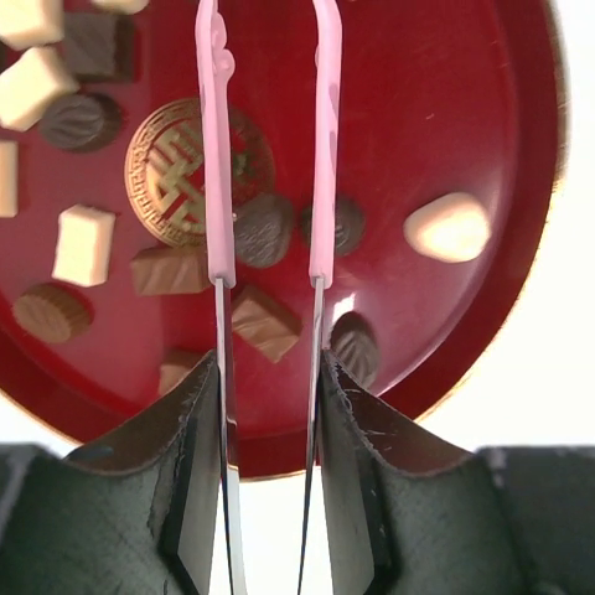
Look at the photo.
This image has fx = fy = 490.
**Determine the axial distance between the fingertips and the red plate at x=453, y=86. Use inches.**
Roughly 4.6 in.

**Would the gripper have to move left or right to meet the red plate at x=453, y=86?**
Right, that's it.

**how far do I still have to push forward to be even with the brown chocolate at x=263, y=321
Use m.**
Around 0.056 m forward.

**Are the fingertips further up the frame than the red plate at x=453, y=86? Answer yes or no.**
No.

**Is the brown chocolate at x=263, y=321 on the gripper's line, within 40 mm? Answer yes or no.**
No

